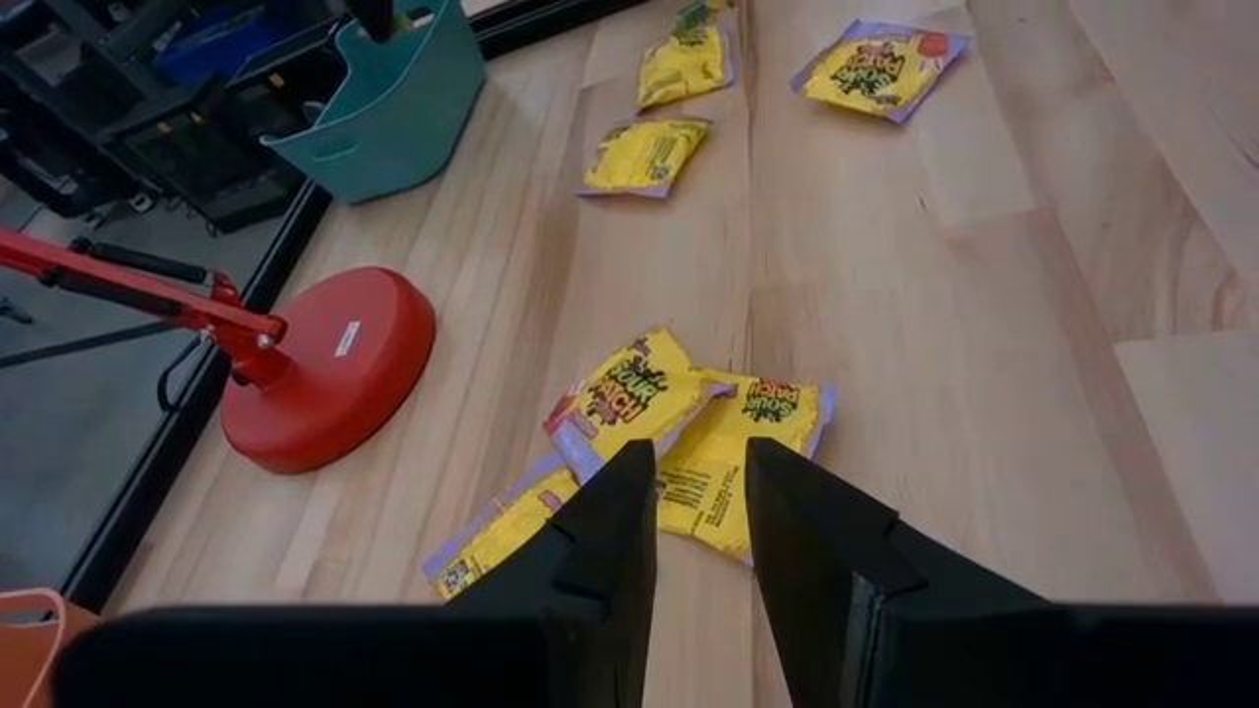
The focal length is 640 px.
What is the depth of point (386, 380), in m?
0.368
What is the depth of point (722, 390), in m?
0.277
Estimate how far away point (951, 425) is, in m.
0.246
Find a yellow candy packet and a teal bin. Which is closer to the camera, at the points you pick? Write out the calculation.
Yellow candy packet: pixel (776, 410), depth ≈ 26.5 cm
Teal bin: pixel (374, 148), depth ≈ 49.5 cm
Depths: 26.5 < 49.5
Answer: yellow candy packet
